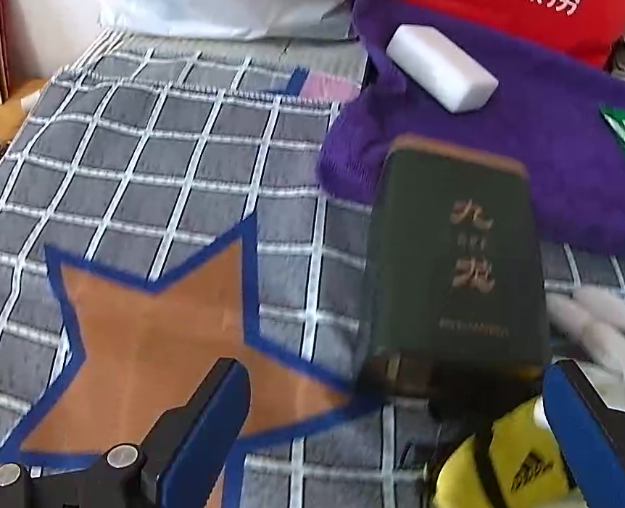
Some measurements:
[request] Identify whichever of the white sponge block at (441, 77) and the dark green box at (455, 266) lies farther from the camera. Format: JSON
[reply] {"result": "white sponge block"}
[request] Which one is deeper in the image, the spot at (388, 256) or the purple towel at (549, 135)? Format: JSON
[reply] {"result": "purple towel at (549, 135)"}
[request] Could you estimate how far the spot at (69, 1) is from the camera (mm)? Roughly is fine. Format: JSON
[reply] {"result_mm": 480}
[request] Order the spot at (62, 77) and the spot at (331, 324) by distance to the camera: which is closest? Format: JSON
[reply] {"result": "spot at (331, 324)"}
